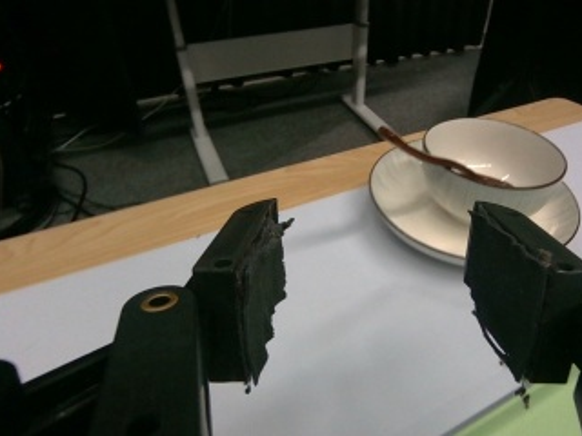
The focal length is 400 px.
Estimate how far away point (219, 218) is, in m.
0.39
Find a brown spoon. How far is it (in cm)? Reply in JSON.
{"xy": [451, 166], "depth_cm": 30.3}
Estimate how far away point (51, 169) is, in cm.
149.6
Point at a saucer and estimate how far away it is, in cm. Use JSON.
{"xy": [419, 222], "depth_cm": 35.3}
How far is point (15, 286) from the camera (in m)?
0.32
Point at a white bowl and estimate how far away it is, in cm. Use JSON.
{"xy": [506, 151], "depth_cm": 36.5}
